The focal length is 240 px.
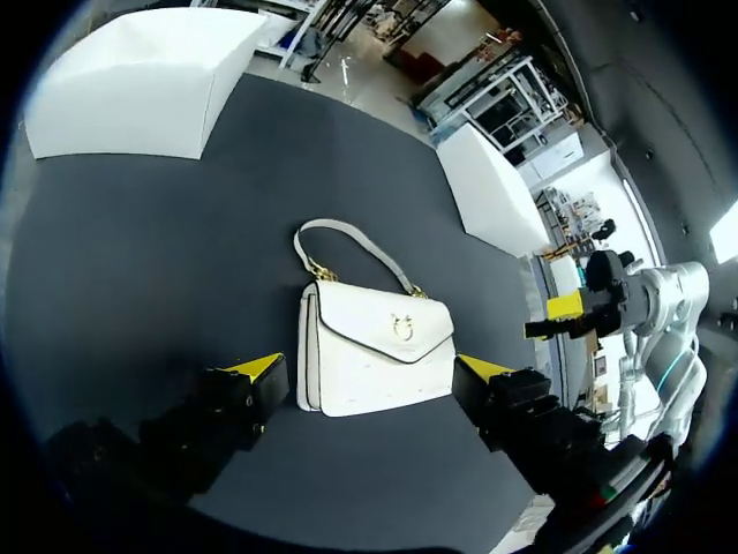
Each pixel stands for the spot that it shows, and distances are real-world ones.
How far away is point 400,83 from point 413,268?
172.46 inches

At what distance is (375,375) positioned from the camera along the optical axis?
0.751ft

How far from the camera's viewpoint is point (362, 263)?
1.137ft

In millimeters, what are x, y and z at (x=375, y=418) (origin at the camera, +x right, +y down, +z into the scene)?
(9, 180, 271)

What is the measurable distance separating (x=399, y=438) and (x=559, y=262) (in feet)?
5.239

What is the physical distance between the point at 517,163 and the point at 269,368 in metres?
5.211

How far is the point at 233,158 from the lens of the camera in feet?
0.915

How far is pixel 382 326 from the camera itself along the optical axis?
0.256m

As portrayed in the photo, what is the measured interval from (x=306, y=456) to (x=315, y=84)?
2.665m

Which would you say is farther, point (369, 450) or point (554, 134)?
point (554, 134)

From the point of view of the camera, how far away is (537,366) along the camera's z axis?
0.633 meters

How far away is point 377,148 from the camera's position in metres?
0.490

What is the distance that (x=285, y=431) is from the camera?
0.207 m

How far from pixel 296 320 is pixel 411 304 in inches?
5.49

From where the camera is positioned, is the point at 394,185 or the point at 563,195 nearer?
the point at 394,185

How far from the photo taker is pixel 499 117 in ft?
9.499

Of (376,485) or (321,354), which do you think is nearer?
(321,354)

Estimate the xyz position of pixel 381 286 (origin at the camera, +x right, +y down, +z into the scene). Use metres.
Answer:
(0.018, 0.016, 0.352)

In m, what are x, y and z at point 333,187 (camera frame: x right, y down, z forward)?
(-0.055, -0.139, 0.368)

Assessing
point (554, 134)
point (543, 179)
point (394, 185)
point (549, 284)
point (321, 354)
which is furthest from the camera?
point (543, 179)

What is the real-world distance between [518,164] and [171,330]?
17.233ft

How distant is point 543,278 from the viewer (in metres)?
1.032

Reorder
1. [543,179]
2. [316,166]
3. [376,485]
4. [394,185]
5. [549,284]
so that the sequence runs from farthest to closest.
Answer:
[543,179]
[549,284]
[394,185]
[316,166]
[376,485]
